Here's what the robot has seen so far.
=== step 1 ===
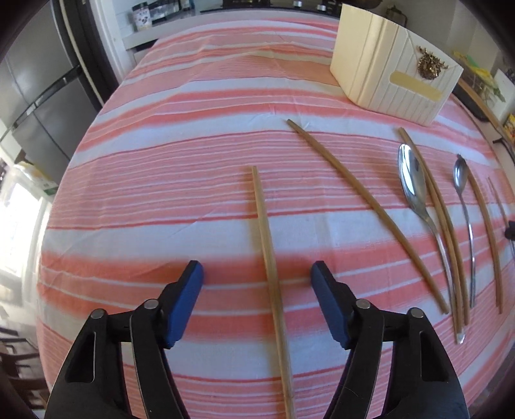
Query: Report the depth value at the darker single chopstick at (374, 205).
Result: 13.4 cm.
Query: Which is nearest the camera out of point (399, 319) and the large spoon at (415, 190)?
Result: Point (399, 319).
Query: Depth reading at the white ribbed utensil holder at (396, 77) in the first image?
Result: 14.0 cm.
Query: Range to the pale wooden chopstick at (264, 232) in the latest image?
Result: 12.8 cm.
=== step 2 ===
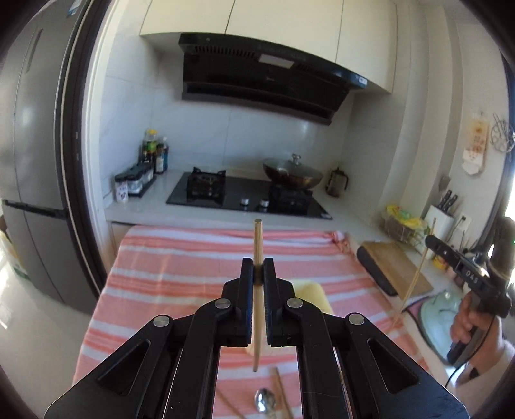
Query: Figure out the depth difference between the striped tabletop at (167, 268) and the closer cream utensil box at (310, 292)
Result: 11.0 cm.
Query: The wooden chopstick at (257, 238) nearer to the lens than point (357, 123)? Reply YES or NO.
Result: YES.
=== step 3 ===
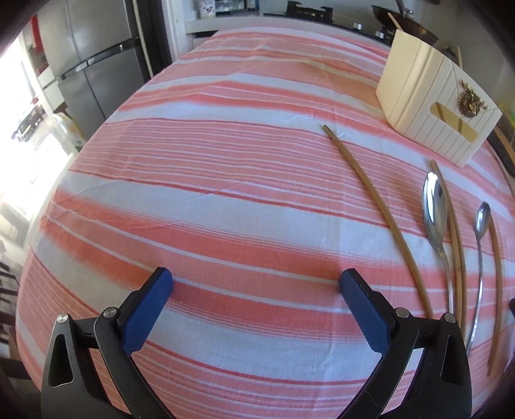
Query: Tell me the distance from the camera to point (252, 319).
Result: 9.7 cm.
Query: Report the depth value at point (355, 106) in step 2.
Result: 105.0 cm.
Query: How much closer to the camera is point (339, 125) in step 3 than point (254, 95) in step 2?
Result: 74.4 cm.
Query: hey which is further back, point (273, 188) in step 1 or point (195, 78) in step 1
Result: Point (195, 78) in step 1.
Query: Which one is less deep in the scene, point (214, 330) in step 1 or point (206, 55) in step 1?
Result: Point (214, 330) in step 1.
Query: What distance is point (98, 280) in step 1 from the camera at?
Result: 11.0 cm.
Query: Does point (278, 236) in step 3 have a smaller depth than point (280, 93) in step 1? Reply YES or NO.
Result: YES.
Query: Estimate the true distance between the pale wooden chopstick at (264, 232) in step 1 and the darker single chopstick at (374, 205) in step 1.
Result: 8.7 cm.
